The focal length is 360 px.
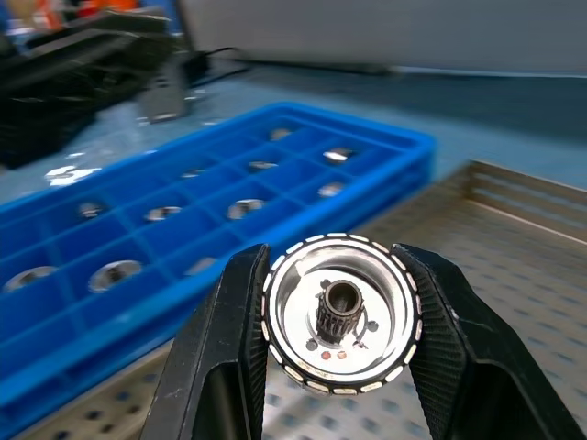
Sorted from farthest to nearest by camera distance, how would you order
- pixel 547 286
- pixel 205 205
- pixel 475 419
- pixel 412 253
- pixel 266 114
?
pixel 266 114 > pixel 205 205 > pixel 547 286 > pixel 412 253 > pixel 475 419

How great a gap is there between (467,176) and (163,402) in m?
0.311

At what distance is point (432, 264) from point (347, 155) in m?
0.283

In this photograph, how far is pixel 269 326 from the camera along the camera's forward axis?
75mm

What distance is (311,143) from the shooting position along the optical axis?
0.404m

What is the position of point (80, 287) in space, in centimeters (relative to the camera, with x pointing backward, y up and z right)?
(-25.8, -4.6, -14.8)

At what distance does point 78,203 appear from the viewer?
343mm

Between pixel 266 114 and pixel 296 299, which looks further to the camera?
pixel 266 114

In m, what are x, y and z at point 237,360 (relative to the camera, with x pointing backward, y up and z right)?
(-0.059, -0.022, -0.008)

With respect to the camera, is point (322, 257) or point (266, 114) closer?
point (322, 257)

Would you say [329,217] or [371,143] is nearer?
[329,217]

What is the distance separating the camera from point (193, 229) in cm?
30.3

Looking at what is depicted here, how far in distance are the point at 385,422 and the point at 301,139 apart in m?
0.303

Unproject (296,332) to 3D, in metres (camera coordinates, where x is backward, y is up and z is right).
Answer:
(-0.078, -0.024, 0.002)

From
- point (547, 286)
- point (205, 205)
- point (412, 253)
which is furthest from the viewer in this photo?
point (205, 205)

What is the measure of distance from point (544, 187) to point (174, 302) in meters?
0.266

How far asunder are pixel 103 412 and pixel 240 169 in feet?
0.829

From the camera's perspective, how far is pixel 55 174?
53.3cm

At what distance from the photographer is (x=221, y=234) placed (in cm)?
27.1

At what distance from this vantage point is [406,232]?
28.5 cm

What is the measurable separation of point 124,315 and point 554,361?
22.7cm

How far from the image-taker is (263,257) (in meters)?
0.088

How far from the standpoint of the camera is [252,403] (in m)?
0.064
